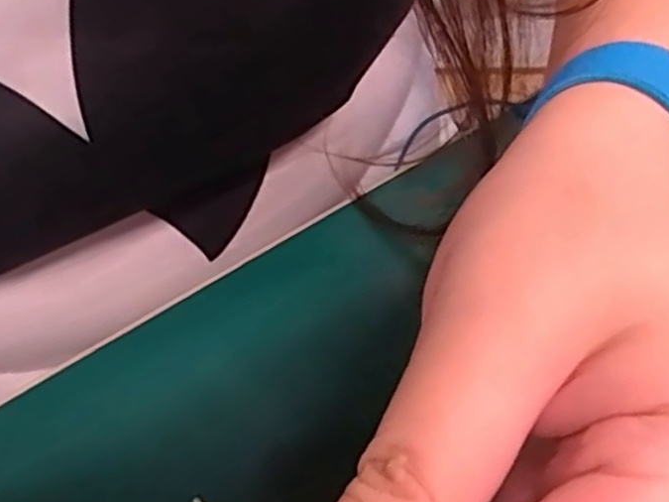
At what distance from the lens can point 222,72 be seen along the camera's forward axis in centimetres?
19.5

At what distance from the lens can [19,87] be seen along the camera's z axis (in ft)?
0.575

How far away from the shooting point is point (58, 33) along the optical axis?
17.2 cm

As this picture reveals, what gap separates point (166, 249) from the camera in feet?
0.836

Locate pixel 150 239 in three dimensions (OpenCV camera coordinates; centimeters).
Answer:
(-5.8, -0.4, 24.9)

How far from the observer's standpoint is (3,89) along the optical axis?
17.5 centimetres

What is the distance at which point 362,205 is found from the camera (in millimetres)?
228

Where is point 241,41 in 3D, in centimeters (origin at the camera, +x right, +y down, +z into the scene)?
(-2.2, -5.4, 18.9)

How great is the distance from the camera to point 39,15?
17.0cm

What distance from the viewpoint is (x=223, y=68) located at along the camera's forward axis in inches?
7.64

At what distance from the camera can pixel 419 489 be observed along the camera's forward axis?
3.65 inches
